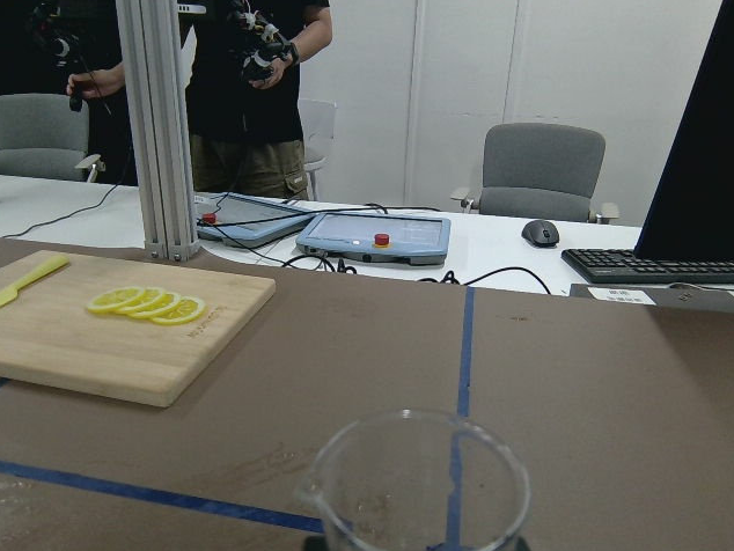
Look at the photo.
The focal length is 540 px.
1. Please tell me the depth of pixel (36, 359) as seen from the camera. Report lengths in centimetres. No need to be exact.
47 cm
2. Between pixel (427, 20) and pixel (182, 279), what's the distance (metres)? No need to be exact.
2.04 m
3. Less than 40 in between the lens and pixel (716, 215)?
yes
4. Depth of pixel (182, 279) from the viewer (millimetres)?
629 mm
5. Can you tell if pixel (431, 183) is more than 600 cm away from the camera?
no
